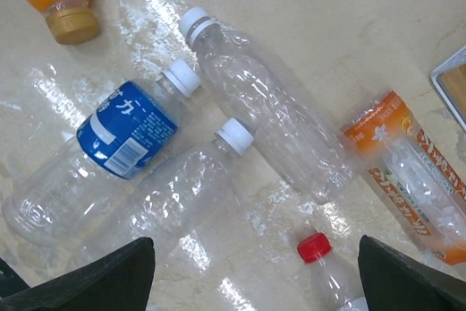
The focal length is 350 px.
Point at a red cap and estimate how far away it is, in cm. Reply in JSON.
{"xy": [315, 247], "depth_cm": 33.8}
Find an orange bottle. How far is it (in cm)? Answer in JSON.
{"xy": [62, 1], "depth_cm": 30.0}
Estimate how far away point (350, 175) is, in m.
0.290
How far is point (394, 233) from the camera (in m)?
0.377
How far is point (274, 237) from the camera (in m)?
0.373
